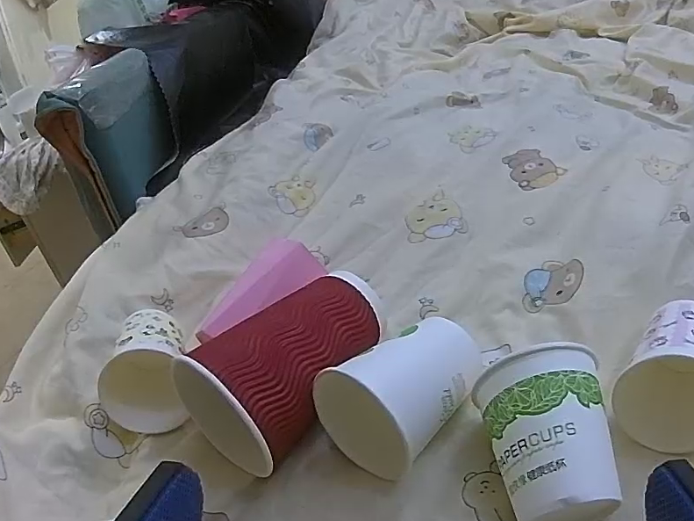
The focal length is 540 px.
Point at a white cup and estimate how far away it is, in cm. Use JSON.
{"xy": [397, 408], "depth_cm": 26.2}
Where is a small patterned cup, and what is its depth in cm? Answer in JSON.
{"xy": [143, 368], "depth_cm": 31.8}
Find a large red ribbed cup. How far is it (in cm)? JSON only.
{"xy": [278, 373], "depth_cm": 29.2}
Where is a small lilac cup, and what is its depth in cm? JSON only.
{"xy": [677, 383], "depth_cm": 26.0}
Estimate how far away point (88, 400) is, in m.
0.34
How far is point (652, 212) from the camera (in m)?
0.43
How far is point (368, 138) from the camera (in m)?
0.62
